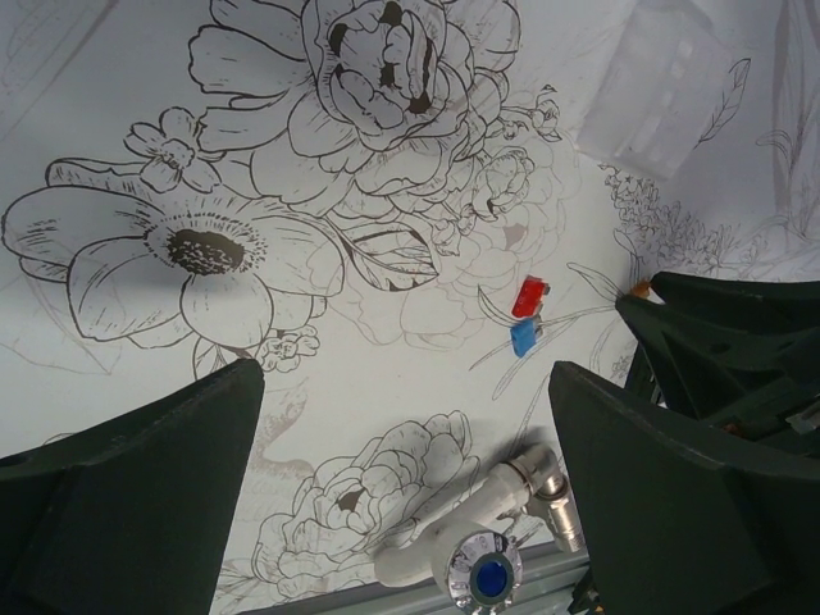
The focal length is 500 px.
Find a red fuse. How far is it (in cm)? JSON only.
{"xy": [533, 288], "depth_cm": 24.5}
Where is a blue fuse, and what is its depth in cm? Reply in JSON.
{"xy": [525, 333], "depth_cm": 25.8}
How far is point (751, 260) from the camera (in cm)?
35.9
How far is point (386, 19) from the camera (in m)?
0.153
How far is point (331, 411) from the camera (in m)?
0.219
